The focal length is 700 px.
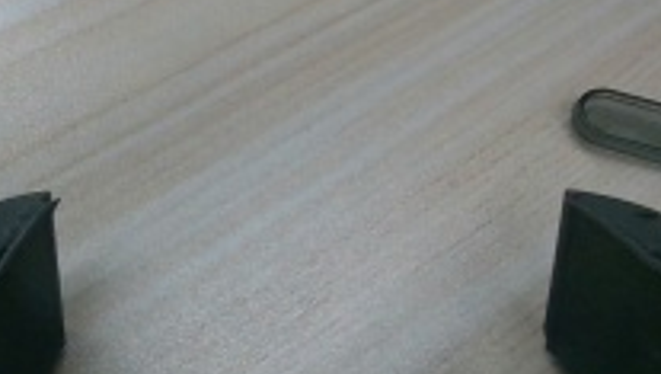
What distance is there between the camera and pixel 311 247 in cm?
11.3

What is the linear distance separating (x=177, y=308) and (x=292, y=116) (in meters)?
0.04

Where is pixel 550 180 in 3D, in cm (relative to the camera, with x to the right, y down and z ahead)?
(3.7, -0.1, 12.4)

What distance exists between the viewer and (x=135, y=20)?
0.13 metres

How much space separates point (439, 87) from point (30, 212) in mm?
78

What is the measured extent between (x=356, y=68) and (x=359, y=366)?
56 mm

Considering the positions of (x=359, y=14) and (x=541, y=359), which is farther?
(x=359, y=14)

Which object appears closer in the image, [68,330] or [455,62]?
[68,330]

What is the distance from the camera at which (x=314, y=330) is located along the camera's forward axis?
0.349 feet

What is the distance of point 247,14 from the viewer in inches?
5.36

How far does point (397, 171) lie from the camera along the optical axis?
122 millimetres

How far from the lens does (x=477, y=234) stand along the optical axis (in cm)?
11.7

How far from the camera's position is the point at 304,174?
0.12 meters

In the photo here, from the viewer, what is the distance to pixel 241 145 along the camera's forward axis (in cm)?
12.1

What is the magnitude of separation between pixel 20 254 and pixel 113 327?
0.103 feet

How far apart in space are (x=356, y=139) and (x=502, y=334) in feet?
0.13

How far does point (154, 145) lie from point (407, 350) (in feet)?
0.18

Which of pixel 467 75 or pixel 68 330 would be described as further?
pixel 467 75

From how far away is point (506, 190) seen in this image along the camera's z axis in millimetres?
122

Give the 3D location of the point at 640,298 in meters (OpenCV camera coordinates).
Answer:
(0.033, 0.012, 0.078)

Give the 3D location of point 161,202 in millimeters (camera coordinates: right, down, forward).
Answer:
(-29, 3, 114)
